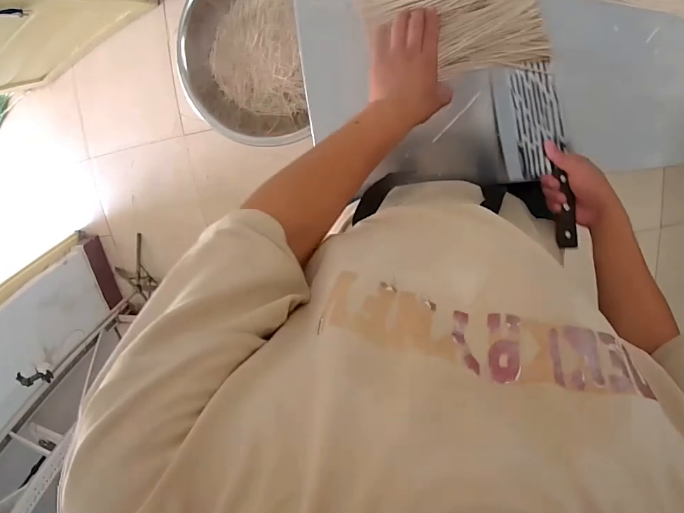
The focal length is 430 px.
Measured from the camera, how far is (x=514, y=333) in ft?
0.934

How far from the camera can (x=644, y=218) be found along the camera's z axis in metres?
1.344

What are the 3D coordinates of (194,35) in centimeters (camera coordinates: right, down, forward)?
(-58.6, -77.8, 138.4)

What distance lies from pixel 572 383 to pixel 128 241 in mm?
1911

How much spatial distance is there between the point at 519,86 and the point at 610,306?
331mm

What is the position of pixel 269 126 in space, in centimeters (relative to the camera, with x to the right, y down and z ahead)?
(-26.4, -44.5, 145.5)

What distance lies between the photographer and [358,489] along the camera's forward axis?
0.179 m

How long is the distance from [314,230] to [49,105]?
1925 mm

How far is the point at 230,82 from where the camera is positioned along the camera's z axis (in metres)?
1.340

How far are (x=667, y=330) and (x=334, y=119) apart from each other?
0.548 metres

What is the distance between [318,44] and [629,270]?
535mm

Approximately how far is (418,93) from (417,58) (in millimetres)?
49

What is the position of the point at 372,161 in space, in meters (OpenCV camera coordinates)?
(0.033, -0.105, 0.471)

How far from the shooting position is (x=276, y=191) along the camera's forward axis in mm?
411

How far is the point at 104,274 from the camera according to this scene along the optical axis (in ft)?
6.141

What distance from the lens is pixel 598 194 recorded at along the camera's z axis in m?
0.487

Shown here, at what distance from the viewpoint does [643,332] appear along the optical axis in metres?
0.415

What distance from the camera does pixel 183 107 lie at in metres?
1.509
